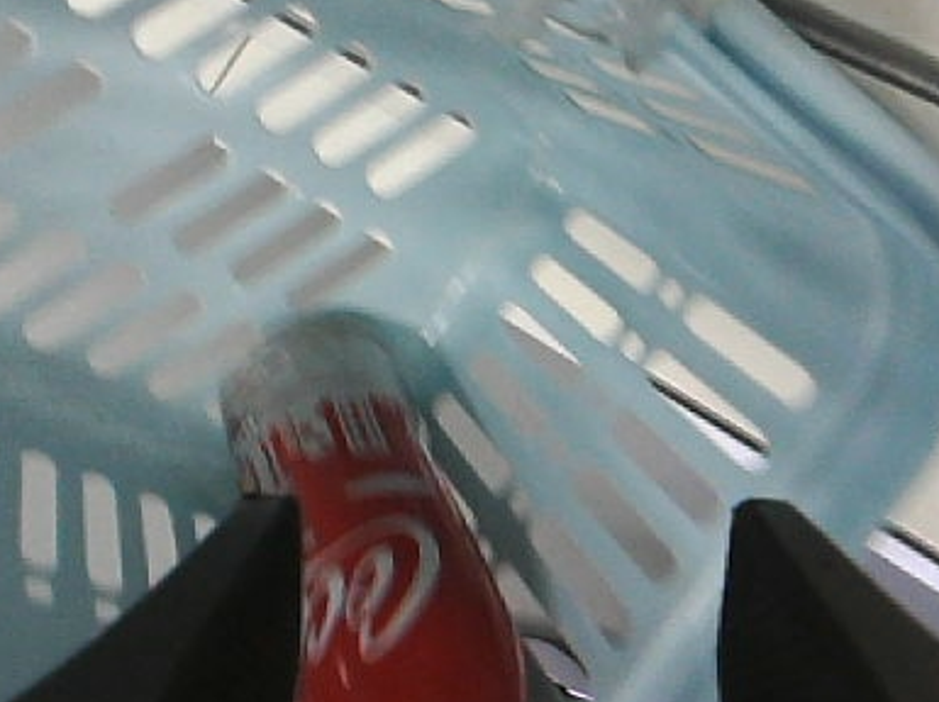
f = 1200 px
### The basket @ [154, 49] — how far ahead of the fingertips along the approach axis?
21.7 centimetres

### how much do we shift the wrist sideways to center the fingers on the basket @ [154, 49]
Left 9.4 centimetres

